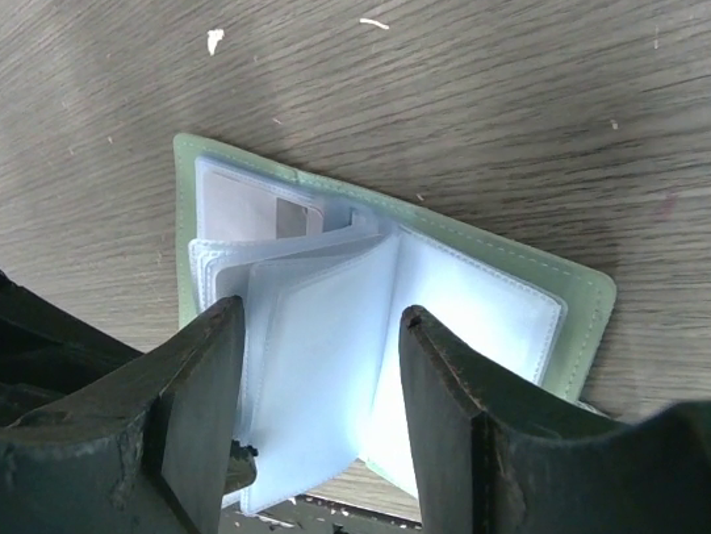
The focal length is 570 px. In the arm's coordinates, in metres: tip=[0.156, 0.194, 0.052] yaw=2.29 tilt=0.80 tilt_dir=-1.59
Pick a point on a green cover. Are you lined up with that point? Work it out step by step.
Green cover: pixel (560, 276)
Where the gripper would land if it went straight down: (385, 275)
Error right in the picture ≈ 0.048 m
Error up in the picture ≈ 0.009 m
Picture right, in the arm's axes = (cos(yaw), sin(yaw)) = (cos(2.29), sin(2.29)) = (-0.659, 0.752)
Picture up, in the arm's axes = (-sin(yaw), cos(yaw)) = (-0.752, -0.659)
Move = error right · picture right + error up · picture up = 0.048 · (-0.659, 0.752) + 0.009 · (-0.752, -0.659) = (-0.038, 0.030) m
Goal = tip + move = (0.156, 0.194) + (-0.038, 0.030) = (0.118, 0.224) m
Length of the move = √((-0.038)² + 0.030²) = 0.048 m
Lined up (within 0.02 m)? 0.048 ≥ 0.02, so no
